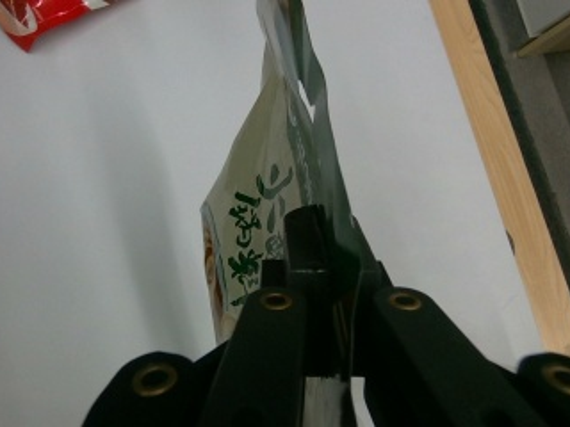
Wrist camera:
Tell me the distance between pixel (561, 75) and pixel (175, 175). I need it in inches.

65.4 inches

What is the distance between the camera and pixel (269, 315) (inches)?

2.7 inches

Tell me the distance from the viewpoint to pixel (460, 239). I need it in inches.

15.9 inches

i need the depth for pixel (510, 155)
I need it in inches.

18.7 inches

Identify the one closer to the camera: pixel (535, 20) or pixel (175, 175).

Pixel (175, 175)

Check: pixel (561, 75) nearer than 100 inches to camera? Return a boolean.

True

